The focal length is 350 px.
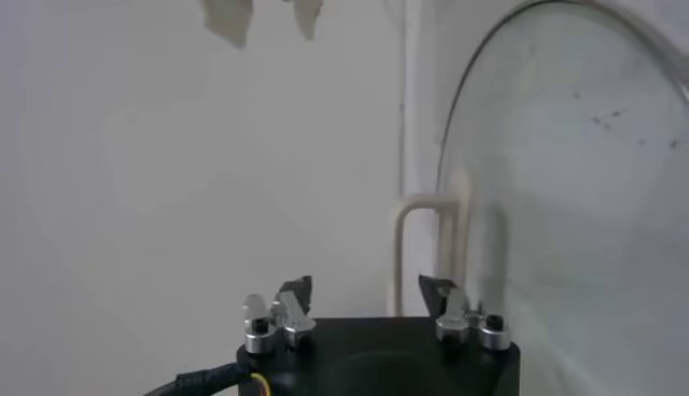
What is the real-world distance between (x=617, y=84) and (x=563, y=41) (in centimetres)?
4.1

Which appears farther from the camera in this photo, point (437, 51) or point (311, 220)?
point (311, 220)

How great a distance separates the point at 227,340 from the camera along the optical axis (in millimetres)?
648

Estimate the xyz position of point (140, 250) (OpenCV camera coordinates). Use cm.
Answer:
(-36.6, 8.6, 62.0)

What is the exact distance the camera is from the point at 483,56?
23.7cm

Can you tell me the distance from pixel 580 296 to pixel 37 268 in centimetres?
81.3

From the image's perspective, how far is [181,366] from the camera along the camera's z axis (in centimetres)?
65.5

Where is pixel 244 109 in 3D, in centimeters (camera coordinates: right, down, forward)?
(-17.0, -15.2, 58.4)

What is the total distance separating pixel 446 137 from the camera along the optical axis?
325mm

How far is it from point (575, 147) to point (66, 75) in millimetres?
725

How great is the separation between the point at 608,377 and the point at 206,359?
0.677m

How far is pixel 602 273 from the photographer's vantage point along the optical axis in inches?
5.23

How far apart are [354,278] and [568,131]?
1.689 feet

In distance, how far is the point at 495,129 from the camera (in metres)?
0.223

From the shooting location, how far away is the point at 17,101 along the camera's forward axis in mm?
581

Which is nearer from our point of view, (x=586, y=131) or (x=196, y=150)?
(x=586, y=131)

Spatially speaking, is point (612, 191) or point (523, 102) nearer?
point (612, 191)

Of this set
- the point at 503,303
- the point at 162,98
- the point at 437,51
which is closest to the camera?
the point at 503,303

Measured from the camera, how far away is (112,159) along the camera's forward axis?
0.595m

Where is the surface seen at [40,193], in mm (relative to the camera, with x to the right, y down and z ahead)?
(-531, -14, 604)

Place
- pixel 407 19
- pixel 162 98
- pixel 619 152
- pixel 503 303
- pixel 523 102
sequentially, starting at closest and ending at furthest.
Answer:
pixel 619 152 → pixel 523 102 → pixel 503 303 → pixel 407 19 → pixel 162 98

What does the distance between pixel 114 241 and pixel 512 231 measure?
0.656m

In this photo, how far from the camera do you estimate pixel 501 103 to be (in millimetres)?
214
